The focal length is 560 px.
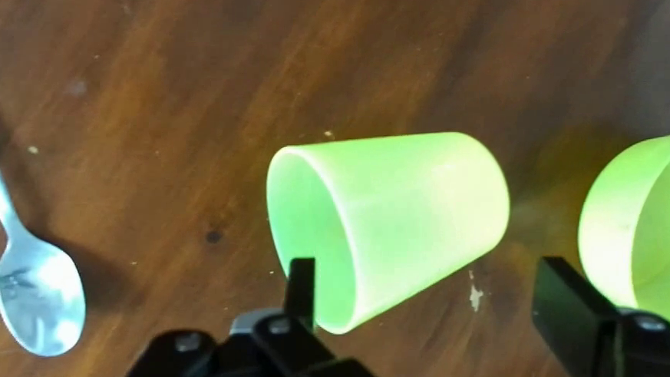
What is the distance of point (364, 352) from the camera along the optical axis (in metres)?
0.284

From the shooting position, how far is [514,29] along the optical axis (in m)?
0.289

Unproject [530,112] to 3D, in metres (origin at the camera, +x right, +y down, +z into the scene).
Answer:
(0.102, -0.039, 0.300)

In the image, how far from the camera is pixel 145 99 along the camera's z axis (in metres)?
0.229

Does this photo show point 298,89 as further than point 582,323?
Yes

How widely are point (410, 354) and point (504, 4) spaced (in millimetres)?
184

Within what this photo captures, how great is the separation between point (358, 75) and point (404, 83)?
0.025 meters

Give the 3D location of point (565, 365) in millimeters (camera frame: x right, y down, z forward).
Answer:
(60, 46, 145)

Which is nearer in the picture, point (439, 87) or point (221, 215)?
point (221, 215)

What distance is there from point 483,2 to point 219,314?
19.5 centimetres

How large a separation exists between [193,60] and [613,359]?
18.7cm

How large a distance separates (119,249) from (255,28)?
0.109 metres

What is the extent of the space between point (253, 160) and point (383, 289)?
0.320 ft

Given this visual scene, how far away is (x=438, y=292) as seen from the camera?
295 mm

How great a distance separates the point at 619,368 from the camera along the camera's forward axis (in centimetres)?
9.8

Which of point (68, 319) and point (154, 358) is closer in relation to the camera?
point (154, 358)

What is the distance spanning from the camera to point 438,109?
0.917 ft

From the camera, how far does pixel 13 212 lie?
21.5cm

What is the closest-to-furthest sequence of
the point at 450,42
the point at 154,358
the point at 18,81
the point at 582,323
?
the point at 154,358
the point at 582,323
the point at 18,81
the point at 450,42

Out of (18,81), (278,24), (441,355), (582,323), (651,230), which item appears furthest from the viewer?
(651,230)

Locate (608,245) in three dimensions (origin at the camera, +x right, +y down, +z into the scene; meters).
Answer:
(0.144, 0.030, 0.298)

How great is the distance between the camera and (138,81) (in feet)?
0.744

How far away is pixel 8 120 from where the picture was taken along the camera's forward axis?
0.212m
